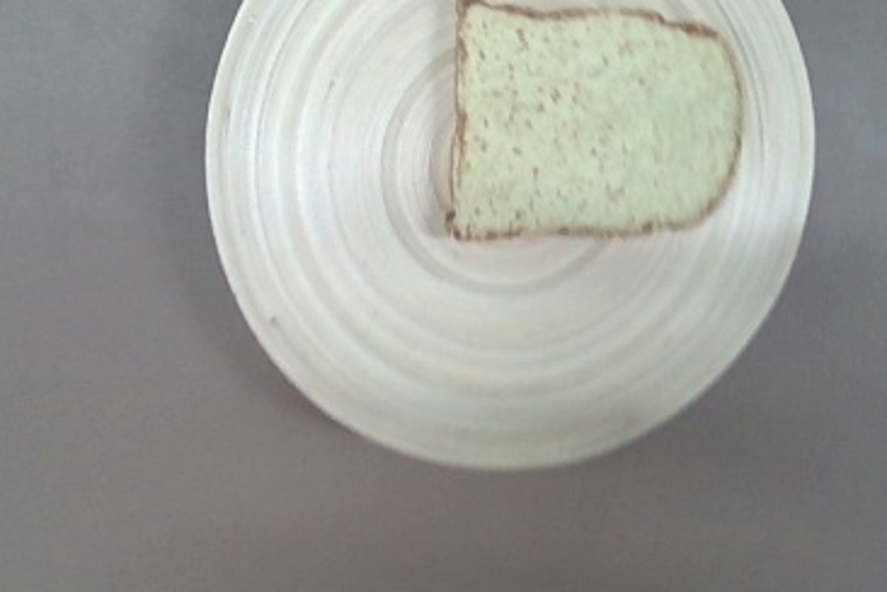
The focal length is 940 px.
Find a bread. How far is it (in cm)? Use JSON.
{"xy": [602, 117], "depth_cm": 46.6}
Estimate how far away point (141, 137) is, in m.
0.48
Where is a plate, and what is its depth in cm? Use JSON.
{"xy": [541, 353], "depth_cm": 50.5}
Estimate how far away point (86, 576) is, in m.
0.53
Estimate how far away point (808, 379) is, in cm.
54.9
